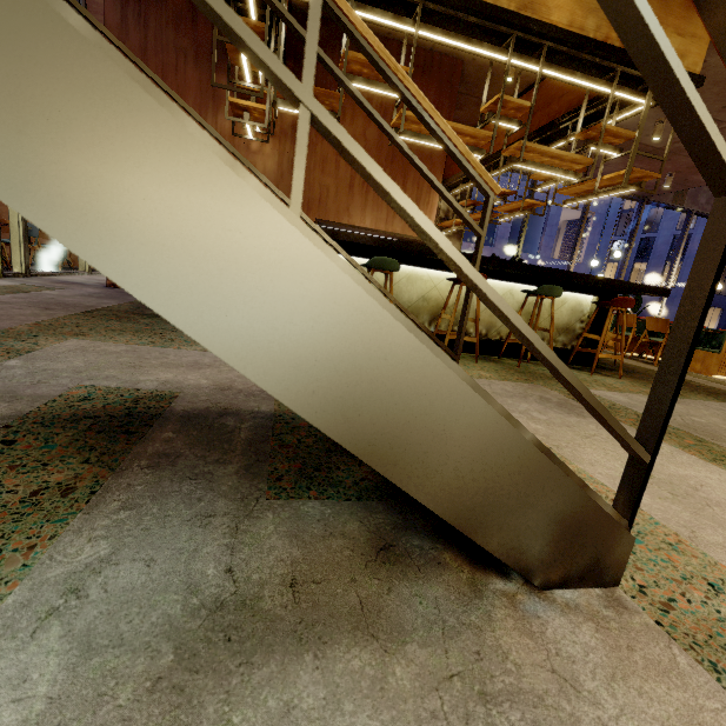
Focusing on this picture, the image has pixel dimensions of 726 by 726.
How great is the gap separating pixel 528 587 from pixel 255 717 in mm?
740

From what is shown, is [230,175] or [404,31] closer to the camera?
[230,175]

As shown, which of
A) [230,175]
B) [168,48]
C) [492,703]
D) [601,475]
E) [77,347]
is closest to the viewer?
[230,175]

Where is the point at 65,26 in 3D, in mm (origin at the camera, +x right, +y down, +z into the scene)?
(-430, -485, 551)

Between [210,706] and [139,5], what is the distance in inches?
320

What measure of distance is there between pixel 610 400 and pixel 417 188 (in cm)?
508

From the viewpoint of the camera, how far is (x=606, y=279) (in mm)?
4682

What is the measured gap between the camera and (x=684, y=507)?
1.60m

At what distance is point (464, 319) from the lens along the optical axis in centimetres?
210

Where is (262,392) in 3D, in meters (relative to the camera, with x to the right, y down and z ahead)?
(-0.60, 0.18, 2.26)

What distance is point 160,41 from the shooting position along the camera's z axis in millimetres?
5679

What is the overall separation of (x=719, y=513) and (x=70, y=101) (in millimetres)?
2444

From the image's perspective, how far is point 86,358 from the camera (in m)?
2.40

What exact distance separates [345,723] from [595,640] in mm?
629

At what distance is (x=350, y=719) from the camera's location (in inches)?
25.4

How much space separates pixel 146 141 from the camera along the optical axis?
23.7 inches

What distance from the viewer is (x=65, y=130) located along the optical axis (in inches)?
22.8

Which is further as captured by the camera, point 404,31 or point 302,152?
point 404,31

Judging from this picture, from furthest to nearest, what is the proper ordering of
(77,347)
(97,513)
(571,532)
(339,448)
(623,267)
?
1. (623,267)
2. (77,347)
3. (339,448)
4. (97,513)
5. (571,532)

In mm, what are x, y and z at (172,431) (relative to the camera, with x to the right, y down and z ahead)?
(-812, 293, 1599)

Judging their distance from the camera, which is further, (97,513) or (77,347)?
(77,347)

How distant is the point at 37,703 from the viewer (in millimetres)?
603

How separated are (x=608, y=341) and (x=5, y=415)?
392 inches
